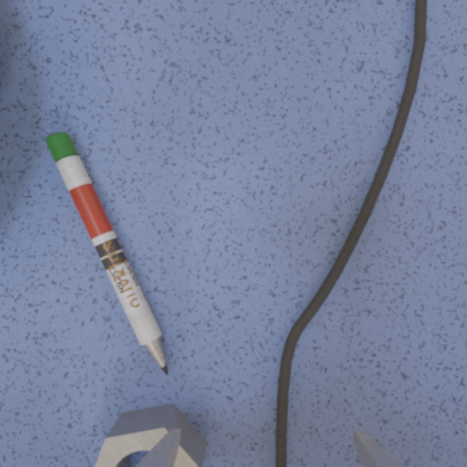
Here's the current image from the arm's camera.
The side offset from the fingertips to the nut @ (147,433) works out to five centimetres left.
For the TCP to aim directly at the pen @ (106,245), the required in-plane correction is six centimetres left and seven centimetres up.
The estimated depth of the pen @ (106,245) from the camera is sixteen centimetres.
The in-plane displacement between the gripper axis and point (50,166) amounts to nine centimetres left and ten centimetres up.
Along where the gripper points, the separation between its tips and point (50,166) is two centimetres.
